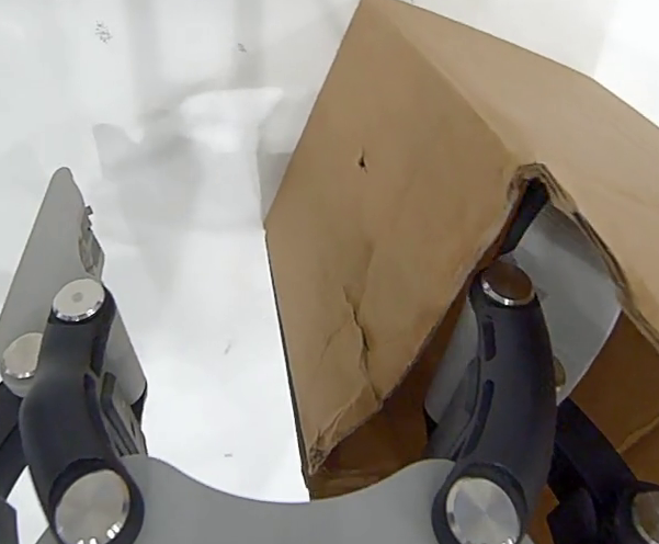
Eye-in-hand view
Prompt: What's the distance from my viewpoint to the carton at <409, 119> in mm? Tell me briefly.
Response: Depth: 94 millimetres.

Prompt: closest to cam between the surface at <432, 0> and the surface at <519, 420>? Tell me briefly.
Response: The surface at <519, 420>, by the look of it.

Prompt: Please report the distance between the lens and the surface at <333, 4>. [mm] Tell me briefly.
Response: I'd say 124 millimetres.

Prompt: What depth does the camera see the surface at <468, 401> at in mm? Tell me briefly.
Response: 77 millimetres, roughly.

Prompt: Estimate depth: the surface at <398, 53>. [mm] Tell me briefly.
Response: 103 millimetres.

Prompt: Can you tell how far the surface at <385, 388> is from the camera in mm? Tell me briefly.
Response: Looks like 92 millimetres.

